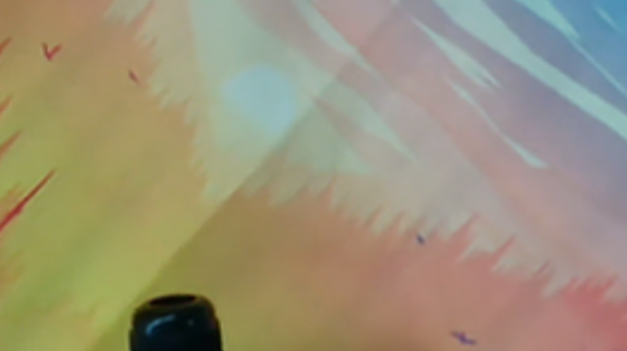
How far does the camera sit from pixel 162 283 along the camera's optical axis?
1.140ft

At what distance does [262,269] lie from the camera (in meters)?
0.35

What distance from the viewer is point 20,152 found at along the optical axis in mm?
342

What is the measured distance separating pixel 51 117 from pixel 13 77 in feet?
0.06

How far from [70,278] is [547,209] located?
6.07 inches

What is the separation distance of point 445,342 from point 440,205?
0.147 feet

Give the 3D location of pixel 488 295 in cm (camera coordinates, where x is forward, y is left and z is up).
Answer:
(34.6, -5.6, -3.8)

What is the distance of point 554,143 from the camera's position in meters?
0.34

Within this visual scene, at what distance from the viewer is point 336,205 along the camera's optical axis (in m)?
0.34

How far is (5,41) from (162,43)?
0.163ft

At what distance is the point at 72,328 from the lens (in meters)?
0.35

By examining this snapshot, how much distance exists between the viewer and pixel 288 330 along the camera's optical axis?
0.35 meters

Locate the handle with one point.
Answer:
[174,340]

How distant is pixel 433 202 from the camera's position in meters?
0.34

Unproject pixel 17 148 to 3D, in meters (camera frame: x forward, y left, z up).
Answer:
(0.342, 0.094, 0.009)
